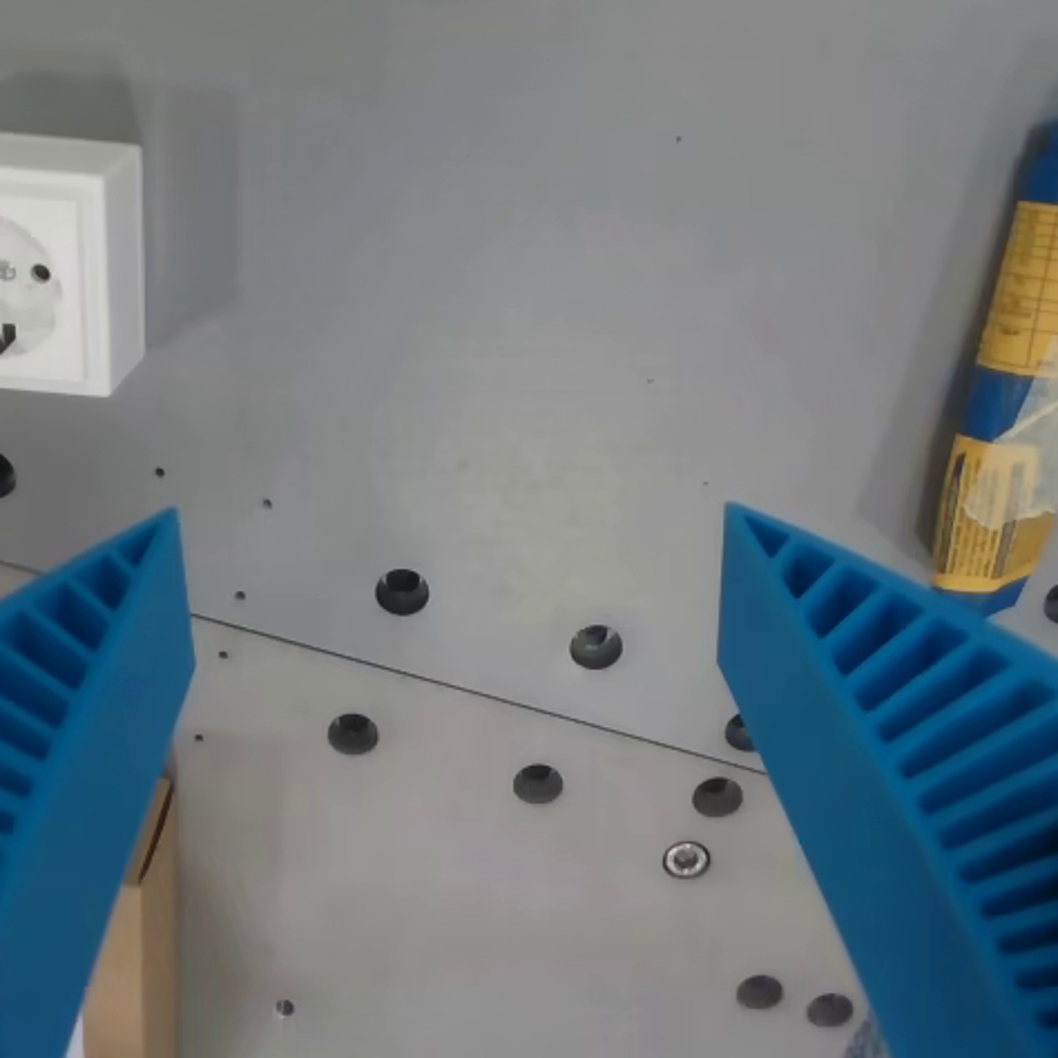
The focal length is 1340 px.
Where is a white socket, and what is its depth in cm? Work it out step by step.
Position in the image: (7, 233)
Endpoints: (7, 135), (7, 387)
Size in pixels = 387 - 135 = 252 px
Physical size ~ 7.1 cm
Depth = focal length * physical size / size in pixels = 1340 * 7.1 / 252 = 37.8 cm
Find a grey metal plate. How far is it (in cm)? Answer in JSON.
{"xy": [534, 275], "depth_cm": 41.0}
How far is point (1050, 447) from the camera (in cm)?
41.1
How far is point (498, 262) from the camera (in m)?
0.408
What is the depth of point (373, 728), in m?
0.483
